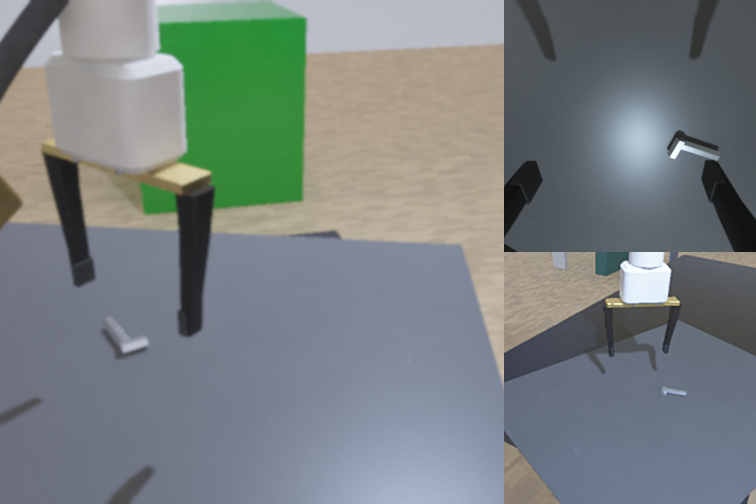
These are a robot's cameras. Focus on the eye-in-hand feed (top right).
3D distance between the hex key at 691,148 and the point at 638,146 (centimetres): 4.7
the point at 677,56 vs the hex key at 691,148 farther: hex key at 691,148
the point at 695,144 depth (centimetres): 17.5
